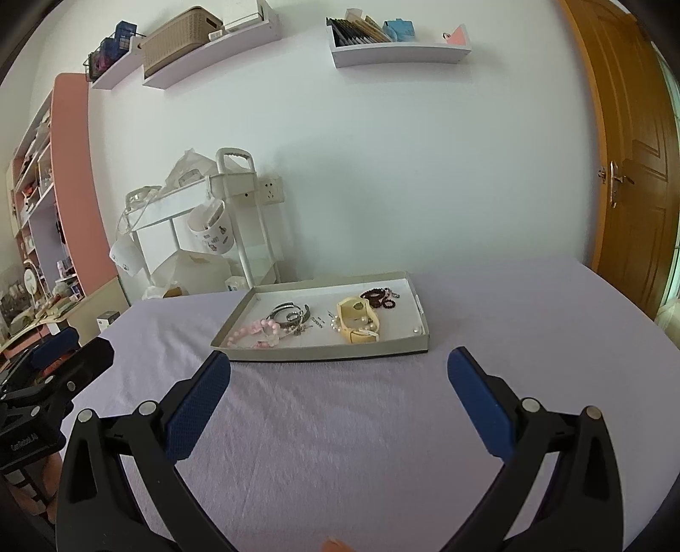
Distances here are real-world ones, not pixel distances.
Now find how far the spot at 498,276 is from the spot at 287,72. ~828 millimeters
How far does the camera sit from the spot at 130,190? ~829 millimeters
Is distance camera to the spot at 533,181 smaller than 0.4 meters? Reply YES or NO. NO
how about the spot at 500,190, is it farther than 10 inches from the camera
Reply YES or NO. YES
